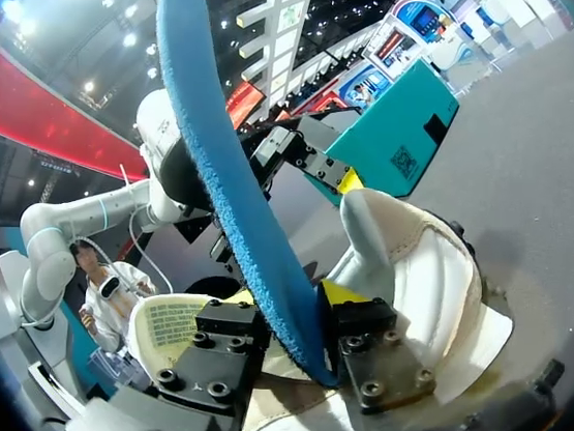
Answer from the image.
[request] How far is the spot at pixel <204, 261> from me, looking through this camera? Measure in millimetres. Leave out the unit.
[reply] 2479
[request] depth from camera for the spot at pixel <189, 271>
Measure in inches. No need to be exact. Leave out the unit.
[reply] 96
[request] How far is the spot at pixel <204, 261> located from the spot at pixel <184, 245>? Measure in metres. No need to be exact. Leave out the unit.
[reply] 0.32
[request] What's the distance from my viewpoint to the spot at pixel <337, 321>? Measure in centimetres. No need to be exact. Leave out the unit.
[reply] 8
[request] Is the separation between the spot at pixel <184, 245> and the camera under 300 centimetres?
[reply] yes
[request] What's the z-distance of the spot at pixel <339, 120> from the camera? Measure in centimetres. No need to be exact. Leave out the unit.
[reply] 268
